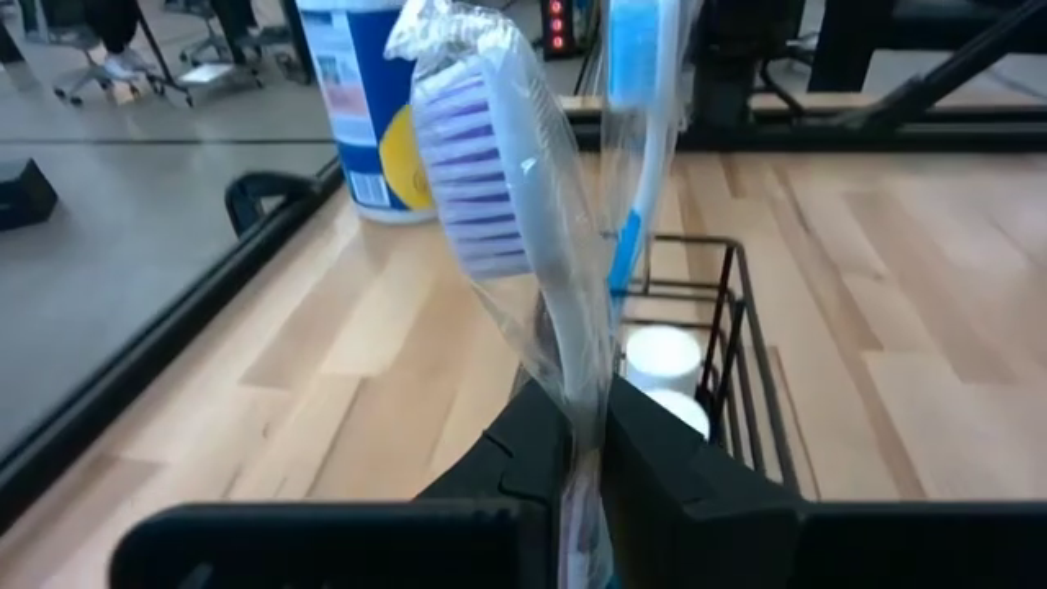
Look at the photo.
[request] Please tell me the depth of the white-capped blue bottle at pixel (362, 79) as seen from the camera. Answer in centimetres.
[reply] 39 cm
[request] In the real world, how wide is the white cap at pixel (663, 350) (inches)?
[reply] 1 in
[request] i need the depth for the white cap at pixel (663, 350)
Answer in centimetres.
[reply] 18 cm
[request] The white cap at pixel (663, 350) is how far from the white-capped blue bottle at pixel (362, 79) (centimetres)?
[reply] 33 cm
